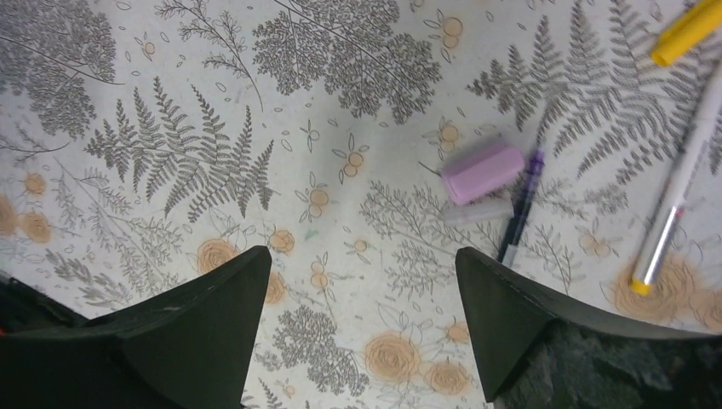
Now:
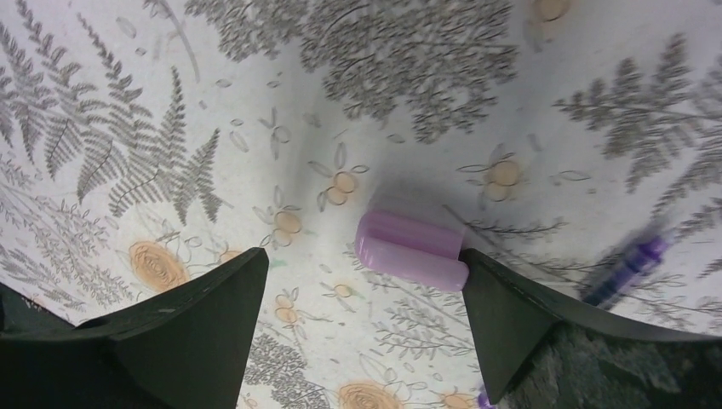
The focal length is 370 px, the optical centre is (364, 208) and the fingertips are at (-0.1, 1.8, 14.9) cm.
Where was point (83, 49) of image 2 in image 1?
[190, 105]
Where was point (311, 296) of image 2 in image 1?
[337, 256]
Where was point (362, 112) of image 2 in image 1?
[362, 112]
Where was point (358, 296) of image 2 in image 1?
[371, 247]
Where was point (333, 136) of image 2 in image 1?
[346, 130]
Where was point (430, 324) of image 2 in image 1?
[425, 259]
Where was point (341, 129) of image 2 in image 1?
[351, 125]
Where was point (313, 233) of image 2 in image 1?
[336, 202]
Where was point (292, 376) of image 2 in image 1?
[325, 345]
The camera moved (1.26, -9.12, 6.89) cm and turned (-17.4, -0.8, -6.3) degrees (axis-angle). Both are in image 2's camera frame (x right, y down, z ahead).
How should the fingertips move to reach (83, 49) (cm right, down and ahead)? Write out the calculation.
Match in image 1: (190, 105)
Lens distortion: small
With the camera's turn undone = (190, 105) rotated by (17.4, 0.8, 6.3) degrees = (191, -53)
Parallax in x = 191 - 83 = 108 px
Pixels from centre = 191 - 364 = -173 px
Depth = (focal length · move right - pixels from centre · move ahead) / parallax = (370 · 1.26 - (-173) · 6.89) / 108 = (466.2 - (-1191.97)) / 108 = 1658.17 / 108 = 15.4 cm
Right of the camera ≈ -11.9 cm
Down from the camera ≈ -6.7 cm
Offset = (right, down, depth) - fingertips = (-11.9, -6.7, 15.4) - (-0.1, 1.8, 14.9) = (-11.8, -8.5, 0.5) cm
Would the fingertips close on that exact spot? no
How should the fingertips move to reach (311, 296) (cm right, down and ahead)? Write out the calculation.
Match in image 1: (337, 256)
Lens distortion: small
With the camera's turn undone = (337, 256) rotated by (17.4, 0.8, 6.3) degrees = (343, 140)
Parallax in y = 140 - 296 = -156 px
Pixels from centre = 140 - 208 = -68 px
Depth = (focal length · move down - pixels from centre · move ahead) / parallax = (370 · (-9.12) - (-68) · 6.89) / (-156) = (-3374.4 - (-468.52)) / (-156) = -2905.88 / (-156) = 18.6 cm
Right of the camera = (x - centre x) · depth / focal length = (311 - 364) · 18.6 / 370 = -2.7 cm
Down from the camera = (y - centre y) · depth / focal length = (296 - 208) · 18.6 / 370 = 4.4 cm
Offset = (right, down, depth) - fingertips = (-2.7, 4.4, 18.6) - (-0.1, 1.8, 14.9) = (-2.6, 2.6, 3.7) cm
Would the fingertips close on that exact spot? no
